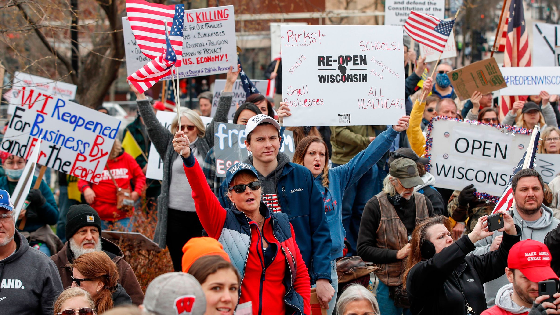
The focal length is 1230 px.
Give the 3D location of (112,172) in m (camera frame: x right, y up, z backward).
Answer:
(-2.19, -0.20, -16.11)

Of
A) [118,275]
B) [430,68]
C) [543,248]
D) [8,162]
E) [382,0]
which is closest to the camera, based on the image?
[543,248]

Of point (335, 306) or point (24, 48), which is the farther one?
point (24, 48)

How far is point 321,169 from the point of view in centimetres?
1041

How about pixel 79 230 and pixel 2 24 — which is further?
pixel 2 24

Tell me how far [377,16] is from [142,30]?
148 ft

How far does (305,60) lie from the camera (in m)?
11.1

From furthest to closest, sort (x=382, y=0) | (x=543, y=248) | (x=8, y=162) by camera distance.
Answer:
(x=382, y=0) > (x=8, y=162) > (x=543, y=248)

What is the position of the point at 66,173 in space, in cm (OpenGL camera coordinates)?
(-252, -18, -1455)

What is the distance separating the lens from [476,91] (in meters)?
17.0

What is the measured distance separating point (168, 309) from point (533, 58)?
692 inches

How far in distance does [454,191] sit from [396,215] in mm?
3293

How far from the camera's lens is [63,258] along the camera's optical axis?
9921 millimetres

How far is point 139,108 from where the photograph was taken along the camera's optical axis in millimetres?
12304

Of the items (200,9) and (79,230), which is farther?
(200,9)

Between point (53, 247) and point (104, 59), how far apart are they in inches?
411

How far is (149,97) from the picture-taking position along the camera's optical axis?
41.0ft

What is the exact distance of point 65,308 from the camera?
803cm

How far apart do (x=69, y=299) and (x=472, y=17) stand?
7218cm

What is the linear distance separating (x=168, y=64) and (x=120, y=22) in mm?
12400

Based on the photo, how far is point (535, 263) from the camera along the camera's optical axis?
7297 millimetres

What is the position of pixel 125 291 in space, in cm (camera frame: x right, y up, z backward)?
(-116, -101, -925)

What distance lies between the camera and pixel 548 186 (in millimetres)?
12438
